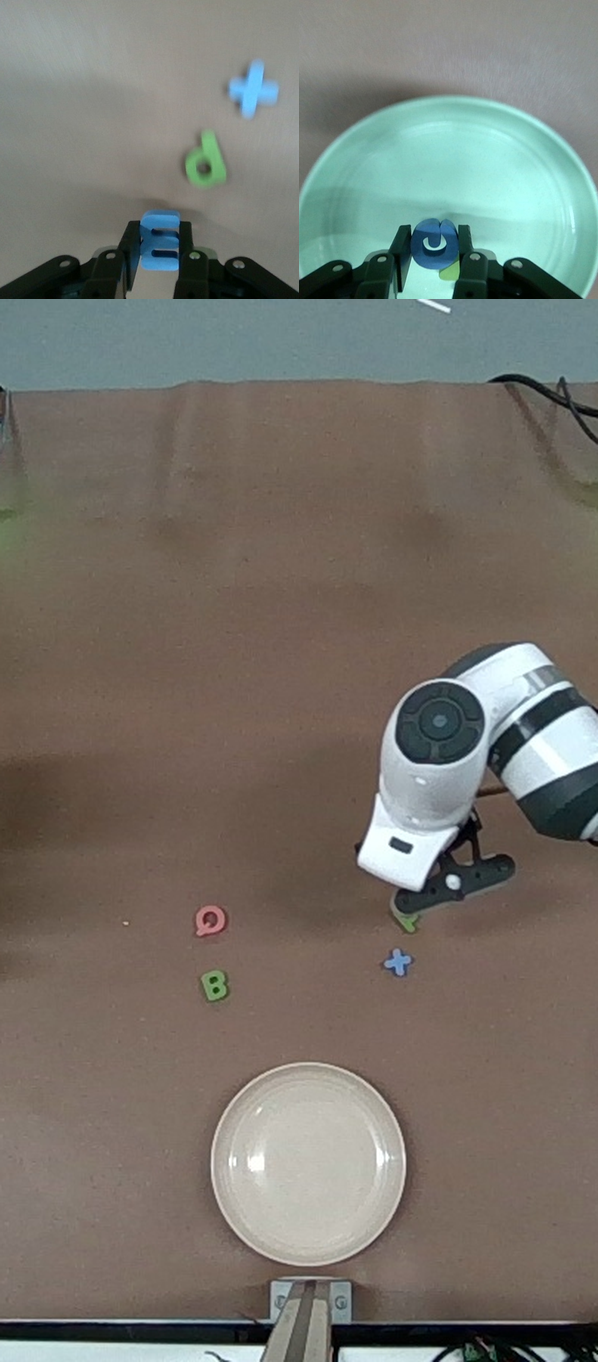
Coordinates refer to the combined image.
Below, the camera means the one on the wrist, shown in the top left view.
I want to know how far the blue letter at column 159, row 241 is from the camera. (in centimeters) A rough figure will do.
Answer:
About 15 centimeters from the camera.
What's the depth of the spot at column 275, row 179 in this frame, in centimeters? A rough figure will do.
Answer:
I'd estimate 16 centimeters.
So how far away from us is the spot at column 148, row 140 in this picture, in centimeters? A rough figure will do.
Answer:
The camera is 17 centimeters from the spot at column 148, row 140.
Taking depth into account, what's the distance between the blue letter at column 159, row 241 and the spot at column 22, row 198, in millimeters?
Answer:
105 millimeters or so.
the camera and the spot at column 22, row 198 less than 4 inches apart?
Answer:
No
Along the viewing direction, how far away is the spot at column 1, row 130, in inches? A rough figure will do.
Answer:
Roughly 7 inches.
